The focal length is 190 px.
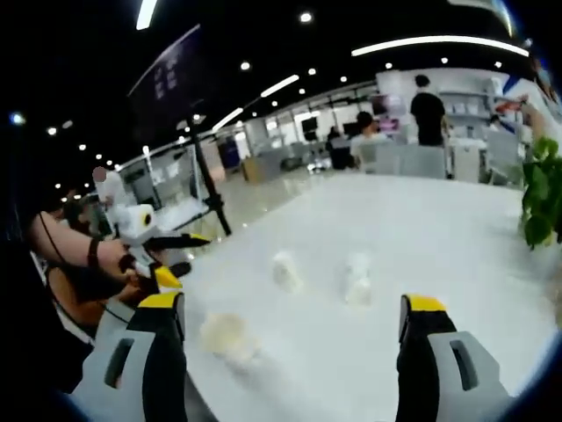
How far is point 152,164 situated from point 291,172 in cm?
420.9

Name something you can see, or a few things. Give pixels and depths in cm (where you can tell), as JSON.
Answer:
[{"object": "tripod", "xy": [212, 193], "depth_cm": 79.9}, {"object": "plant", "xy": [540, 198]}]

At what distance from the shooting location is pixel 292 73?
354.4 cm

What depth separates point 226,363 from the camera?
243 millimetres

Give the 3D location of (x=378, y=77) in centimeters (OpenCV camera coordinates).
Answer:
(229.2, -354.0, 348.3)

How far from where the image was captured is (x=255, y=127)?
4.86 meters

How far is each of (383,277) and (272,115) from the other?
17.502ft

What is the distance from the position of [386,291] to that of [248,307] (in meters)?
0.30

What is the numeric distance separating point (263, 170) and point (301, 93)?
8.287 ft

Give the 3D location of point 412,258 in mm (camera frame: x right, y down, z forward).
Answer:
(296, 108, 376)

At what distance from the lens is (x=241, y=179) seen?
5209mm

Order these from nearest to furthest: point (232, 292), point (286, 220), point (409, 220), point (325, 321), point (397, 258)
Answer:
point (325, 321) < point (397, 258) < point (232, 292) < point (409, 220) < point (286, 220)

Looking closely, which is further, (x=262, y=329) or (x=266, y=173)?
(x=266, y=173)

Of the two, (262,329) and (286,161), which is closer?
(262,329)

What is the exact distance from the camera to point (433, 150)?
747 millimetres

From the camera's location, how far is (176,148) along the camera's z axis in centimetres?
456.7

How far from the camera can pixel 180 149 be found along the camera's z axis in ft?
15.31

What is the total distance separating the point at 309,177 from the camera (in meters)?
4.56
